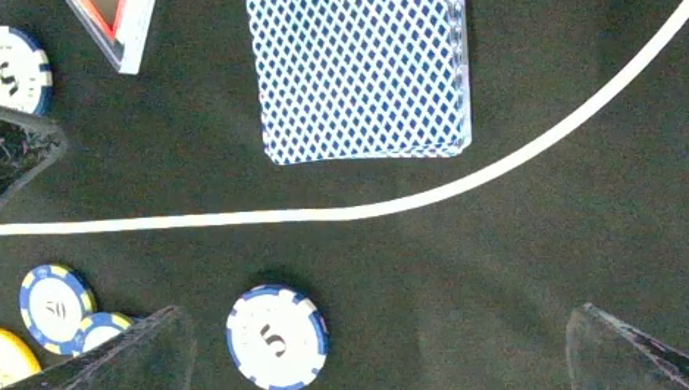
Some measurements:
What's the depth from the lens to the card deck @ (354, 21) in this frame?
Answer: 193 millimeters.
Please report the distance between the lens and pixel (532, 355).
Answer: 204 millimeters.
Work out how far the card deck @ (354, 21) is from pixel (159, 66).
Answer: 87 millimeters.
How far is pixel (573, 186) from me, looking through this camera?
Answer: 193 millimeters.
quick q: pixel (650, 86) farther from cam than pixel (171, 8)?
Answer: No.
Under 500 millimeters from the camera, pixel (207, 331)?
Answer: Yes.
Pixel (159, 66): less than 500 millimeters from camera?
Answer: Yes.
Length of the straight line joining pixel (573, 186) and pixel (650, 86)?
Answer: 36 millimeters.
